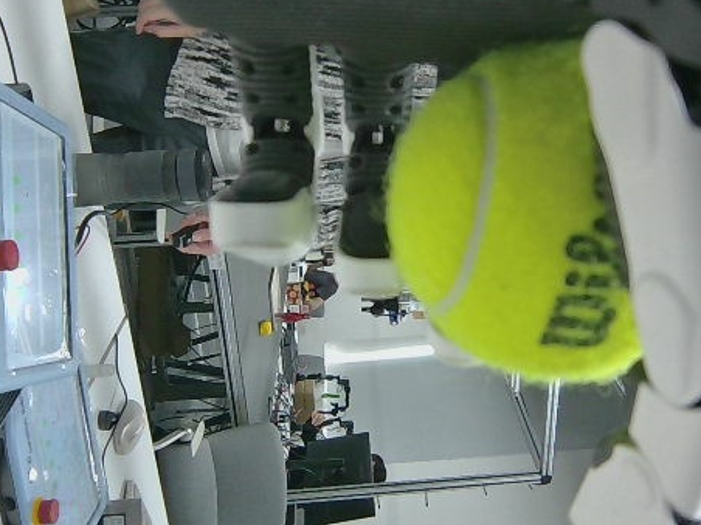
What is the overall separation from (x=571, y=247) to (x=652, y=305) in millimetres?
21

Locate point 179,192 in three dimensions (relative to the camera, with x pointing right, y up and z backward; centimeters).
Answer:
(-23.8, 9.8, -100.8)

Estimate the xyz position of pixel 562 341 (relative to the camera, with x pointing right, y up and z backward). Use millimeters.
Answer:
(33, -12, -111)

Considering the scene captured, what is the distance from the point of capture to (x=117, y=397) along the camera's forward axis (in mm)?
1295

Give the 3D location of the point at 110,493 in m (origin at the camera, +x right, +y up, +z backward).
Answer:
(-0.397, -0.383, -1.224)

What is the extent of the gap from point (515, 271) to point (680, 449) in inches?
1.27

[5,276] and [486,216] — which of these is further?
[5,276]

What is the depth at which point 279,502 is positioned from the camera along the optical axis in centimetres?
265.3

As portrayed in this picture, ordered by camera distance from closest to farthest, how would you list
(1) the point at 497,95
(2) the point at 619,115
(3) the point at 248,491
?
(2) the point at 619,115 < (1) the point at 497,95 < (3) the point at 248,491

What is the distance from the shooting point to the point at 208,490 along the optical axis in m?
2.549

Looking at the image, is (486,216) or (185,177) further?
(185,177)

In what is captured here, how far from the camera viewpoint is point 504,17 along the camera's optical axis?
9.3 centimetres

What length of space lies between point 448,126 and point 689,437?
52 millimetres

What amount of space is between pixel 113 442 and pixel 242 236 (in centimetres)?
119.3

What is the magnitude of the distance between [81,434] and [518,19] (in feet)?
3.457

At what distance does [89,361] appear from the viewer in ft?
3.778

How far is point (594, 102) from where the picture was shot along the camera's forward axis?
3.18 inches

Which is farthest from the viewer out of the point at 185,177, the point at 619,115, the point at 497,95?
the point at 185,177

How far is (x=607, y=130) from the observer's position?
0.263 feet

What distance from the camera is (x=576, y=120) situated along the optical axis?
0.096 metres

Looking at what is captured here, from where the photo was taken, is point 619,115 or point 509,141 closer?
point 619,115

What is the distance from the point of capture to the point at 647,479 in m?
0.098

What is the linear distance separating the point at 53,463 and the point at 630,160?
0.980 metres
